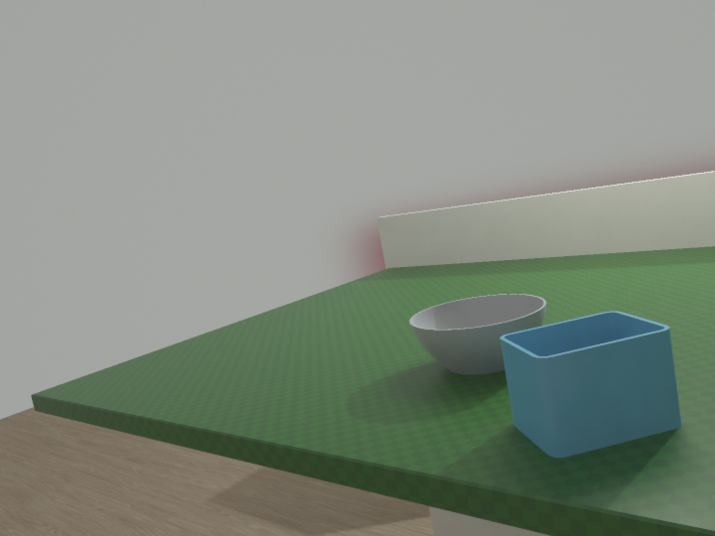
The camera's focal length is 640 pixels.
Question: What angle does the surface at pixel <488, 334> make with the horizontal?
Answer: 77°

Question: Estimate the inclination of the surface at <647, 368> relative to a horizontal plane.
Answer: 90°

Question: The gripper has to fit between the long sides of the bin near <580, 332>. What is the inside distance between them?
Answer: 3.2 inches

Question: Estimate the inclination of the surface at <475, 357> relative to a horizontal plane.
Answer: 57°

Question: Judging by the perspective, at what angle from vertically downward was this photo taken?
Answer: 83°

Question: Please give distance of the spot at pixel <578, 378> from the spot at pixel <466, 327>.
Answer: 13.6 inches

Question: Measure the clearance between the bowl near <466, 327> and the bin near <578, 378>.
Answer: 4.2 inches

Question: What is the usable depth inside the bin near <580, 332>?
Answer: 3.1 inches

